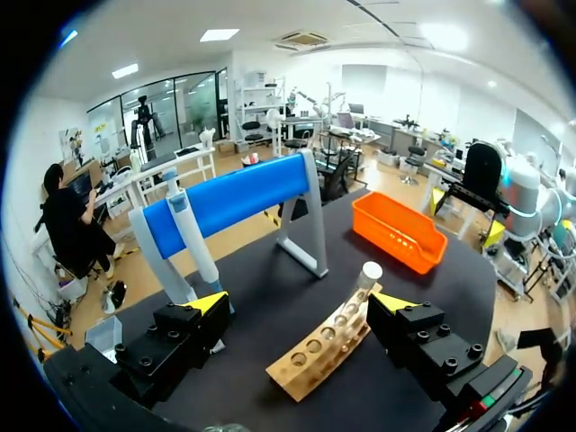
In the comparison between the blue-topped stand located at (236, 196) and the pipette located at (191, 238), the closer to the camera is the pipette.
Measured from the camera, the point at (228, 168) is 3.07m away.
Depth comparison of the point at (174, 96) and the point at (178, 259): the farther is the point at (174, 96).
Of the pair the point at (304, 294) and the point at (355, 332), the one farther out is the point at (304, 294).
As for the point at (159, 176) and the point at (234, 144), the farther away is the point at (234, 144).
